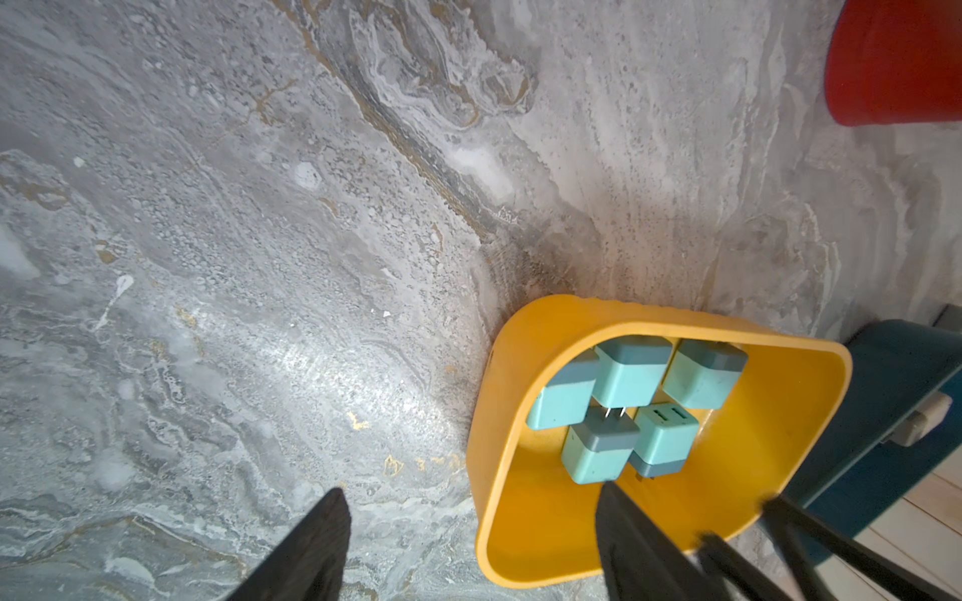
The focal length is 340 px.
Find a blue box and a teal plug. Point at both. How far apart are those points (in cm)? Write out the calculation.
Blue box: at (603, 439), depth ≈ 22.6 cm
Teal plug: at (706, 368), depth ≈ 22.7 cm
Difference in the image plane ≈ 8.3 cm
Depth difference = 22.7 - 22.6 = 0.1 cm
Total distance = sqrt(difference in the image plane^2 + depth difference^2) = sqrt(8.3^2 + 0.1^2) = 8.3 cm
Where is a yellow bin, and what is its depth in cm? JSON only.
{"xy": [536, 547], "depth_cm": 20.7}
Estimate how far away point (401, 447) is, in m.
0.215
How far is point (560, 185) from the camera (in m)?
0.180
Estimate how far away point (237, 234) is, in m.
0.146
